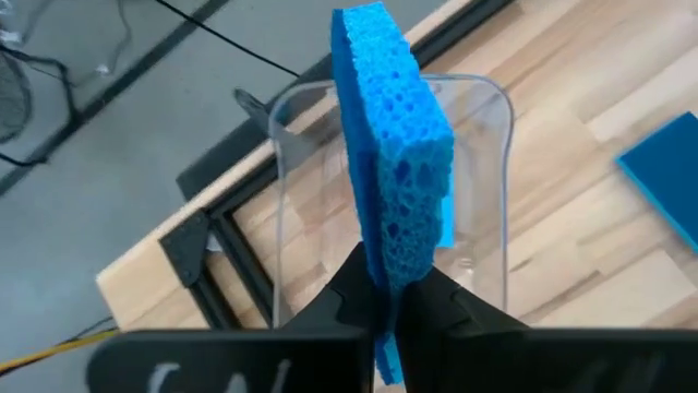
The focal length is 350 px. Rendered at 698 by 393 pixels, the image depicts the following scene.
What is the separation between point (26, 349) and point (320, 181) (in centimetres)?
181.3

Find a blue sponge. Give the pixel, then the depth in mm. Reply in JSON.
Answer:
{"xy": [394, 142], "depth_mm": 52}

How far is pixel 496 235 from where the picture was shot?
321mm

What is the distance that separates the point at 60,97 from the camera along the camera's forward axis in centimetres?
149.6

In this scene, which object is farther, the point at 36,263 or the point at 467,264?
the point at 36,263

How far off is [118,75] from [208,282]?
58.80 inches

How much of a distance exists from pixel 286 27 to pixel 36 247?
1384 millimetres

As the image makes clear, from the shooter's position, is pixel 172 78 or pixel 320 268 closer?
pixel 320 268

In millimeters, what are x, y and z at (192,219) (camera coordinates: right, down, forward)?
(-163, 21, 360)

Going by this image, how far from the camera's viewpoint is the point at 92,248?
4.638 feet

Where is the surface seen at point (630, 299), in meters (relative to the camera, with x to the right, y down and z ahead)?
(0.236, 0.084, 0.295)

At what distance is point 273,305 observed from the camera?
348mm

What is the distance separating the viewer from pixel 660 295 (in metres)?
0.291

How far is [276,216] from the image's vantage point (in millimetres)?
366

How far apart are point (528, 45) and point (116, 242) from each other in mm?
1562

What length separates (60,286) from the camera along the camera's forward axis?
143.2 centimetres

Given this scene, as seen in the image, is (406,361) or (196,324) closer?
(406,361)

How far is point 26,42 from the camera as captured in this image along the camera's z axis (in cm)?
157.1
